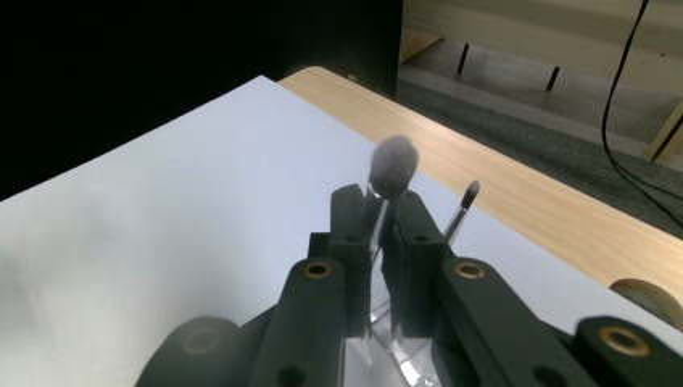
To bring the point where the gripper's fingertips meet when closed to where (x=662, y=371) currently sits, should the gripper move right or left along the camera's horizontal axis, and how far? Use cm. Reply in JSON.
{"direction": "right", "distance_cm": 3.5}

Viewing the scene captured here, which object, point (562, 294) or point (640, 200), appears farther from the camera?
point (640, 200)

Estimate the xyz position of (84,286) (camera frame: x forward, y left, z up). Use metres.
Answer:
(0.325, 0.240, -0.088)

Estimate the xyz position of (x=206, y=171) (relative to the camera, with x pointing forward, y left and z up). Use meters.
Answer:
(0.416, 0.159, 0.024)

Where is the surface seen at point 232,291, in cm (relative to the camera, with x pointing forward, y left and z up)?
(30.2, 9.3, -8.5)

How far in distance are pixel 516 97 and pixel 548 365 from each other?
5.557 feet

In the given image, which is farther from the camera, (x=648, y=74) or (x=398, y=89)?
(x=398, y=89)

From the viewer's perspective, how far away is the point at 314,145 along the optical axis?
42.1 centimetres

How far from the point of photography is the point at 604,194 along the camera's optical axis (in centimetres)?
111.6

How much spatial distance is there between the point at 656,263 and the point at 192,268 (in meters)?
0.40

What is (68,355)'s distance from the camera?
0.28 meters

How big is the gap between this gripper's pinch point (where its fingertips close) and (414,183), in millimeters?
257

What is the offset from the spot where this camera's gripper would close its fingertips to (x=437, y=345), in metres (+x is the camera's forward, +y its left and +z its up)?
(-0.037, -0.012, -0.027)

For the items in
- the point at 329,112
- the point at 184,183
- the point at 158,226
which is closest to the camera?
the point at 158,226

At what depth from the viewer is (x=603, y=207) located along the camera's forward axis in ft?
1.10

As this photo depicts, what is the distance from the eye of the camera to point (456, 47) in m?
1.87

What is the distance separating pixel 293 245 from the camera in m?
0.33

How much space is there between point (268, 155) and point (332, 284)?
0.37 meters

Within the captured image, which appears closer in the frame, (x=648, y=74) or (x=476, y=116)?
(x=648, y=74)

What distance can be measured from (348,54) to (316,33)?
0.530 feet

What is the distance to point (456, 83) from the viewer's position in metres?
1.65

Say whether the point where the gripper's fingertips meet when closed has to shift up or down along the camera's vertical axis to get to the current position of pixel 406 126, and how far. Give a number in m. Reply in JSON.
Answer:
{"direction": "up", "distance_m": 0.093}

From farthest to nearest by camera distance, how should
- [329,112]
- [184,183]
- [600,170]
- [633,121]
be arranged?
[633,121]
[600,170]
[329,112]
[184,183]

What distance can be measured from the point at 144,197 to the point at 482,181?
14.93 inches

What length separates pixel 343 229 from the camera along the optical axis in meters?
0.08

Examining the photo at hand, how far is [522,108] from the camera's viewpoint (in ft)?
4.78

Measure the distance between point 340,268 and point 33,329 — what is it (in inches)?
14.47
